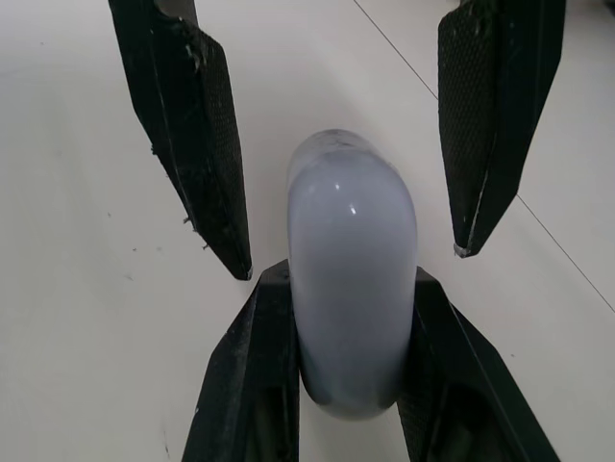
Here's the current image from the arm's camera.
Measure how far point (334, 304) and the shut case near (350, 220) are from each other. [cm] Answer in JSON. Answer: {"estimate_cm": 1.4}
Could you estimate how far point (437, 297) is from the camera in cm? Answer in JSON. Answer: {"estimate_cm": 7.1}
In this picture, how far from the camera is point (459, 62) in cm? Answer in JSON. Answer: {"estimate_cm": 7.6}
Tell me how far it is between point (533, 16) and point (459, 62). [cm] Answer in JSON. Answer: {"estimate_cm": 1.4}
